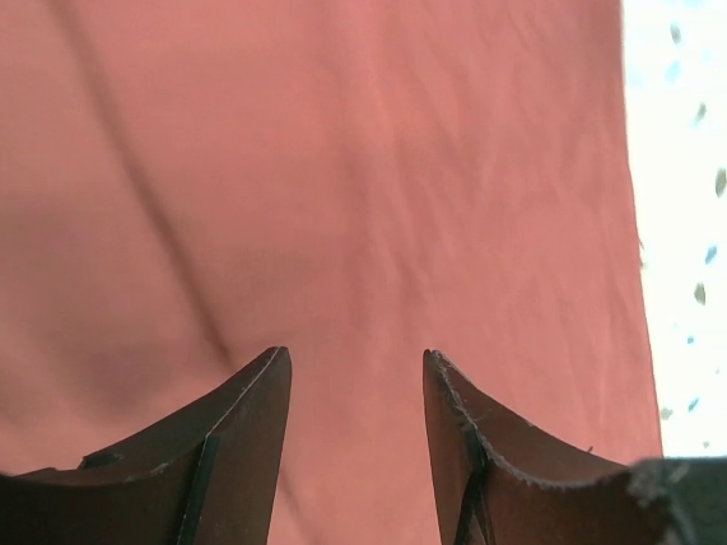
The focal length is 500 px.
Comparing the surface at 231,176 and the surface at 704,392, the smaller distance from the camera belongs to the surface at 231,176.
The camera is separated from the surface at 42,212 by 17.4 cm.
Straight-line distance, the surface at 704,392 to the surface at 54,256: 38.6 cm.
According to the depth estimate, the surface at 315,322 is 21.8 cm from the camera.
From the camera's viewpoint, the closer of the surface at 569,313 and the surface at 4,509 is the surface at 4,509.
